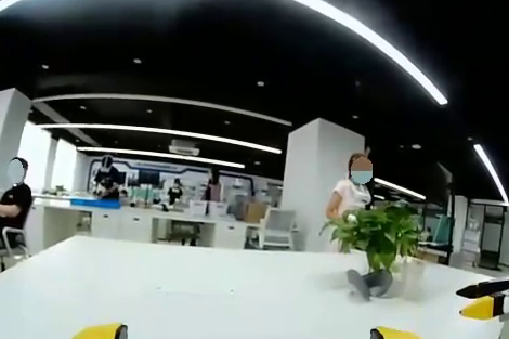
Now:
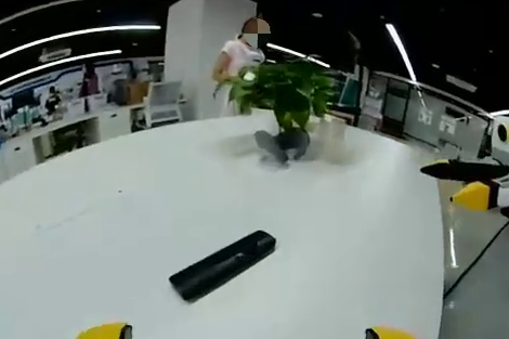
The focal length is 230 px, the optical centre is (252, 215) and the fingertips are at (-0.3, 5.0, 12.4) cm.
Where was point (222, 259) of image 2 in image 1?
out of view
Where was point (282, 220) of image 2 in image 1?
[348, 338]
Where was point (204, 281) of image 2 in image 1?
out of view
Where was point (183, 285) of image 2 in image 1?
out of view
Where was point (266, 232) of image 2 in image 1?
out of view
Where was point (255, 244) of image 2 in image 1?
out of view
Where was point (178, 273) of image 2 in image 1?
out of view
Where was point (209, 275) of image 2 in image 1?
out of view
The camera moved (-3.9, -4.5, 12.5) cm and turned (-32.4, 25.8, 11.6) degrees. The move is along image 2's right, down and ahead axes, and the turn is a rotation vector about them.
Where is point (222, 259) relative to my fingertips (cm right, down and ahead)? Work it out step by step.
Same point in image 1: out of view, so can't triangulate
Depth ≈ 27.7 cm
Right of the camera = (x - centre x) · depth / focal length = (222 - 252) · 27.7 / 230 = -3.6 cm
Down from the camera = (y - centre y) · depth / focal length = (259 - 215) · 27.7 / 230 = 5.3 cm
Offset = (right, down, depth) - fingertips = (-3.6, 5.3, 27.7) - (-0.3, 5.0, 12.4) = (-3.3, 0.3, 15.3) cm
Between the fingers? no
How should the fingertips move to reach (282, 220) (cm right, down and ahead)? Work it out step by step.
Same point in image 1: (348, 338)
Lens distortion: too large to triangulate
Depth ≈ 38.0 cm
Right of the camera = (x - centre x) · depth / focal length = (282 - 252) · 38.0 / 230 = 5.0 cm
Down from the camera = (y - centre y) · depth / focal length = (220 - 215) · 38.0 / 230 = 0.8 cm
Offset = (right, down, depth) - fingertips = (5.0, 0.8, 38.0) - (-0.3, 5.0, 12.4) = (5.3, -4.2, 25.6) cm
Between the fingers? no
